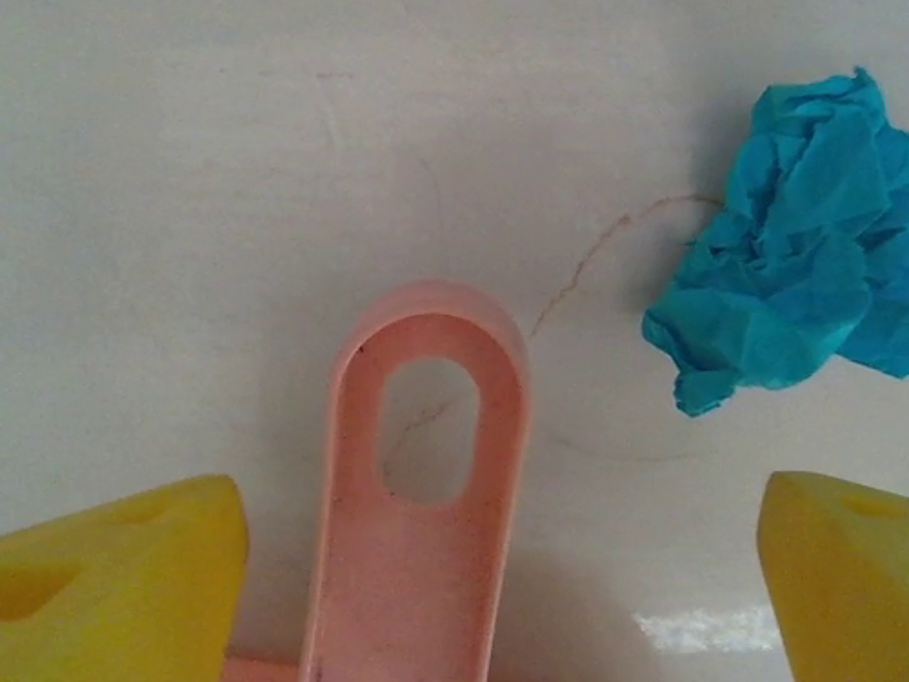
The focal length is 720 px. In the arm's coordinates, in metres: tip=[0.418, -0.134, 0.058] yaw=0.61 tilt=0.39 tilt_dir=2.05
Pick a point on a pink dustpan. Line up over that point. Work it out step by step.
Pink dustpan: at (435, 591)
Spot straight below the gripper: (500, 500)
Gap right in the picture ≈ -0.009 m
Gap up in the picture ≈ -0.015 m
Picture right, in the arm's axes = (cos(yaw), sin(yaw)) = (cos(0.61), sin(0.61)) = (0.820, 0.573)
Picture up, in the arm's axes = (-sin(yaw), cos(yaw)) = (-0.573, 0.820)
Move = gap right · picture right + gap up · picture up = -0.009 · (0.820, 0.573) + (-0.015) · (-0.573, 0.820) = (0.001, -0.017) m
New position = tip + move = (0.418, -0.134) + (0.001, -0.017) = (0.419, -0.151) m
Distance to move = √(0.001² + (-0.017)²) = 0.017 m
Lined up before moving (within 0.02 m)? 0.017 < 0.02, so yes
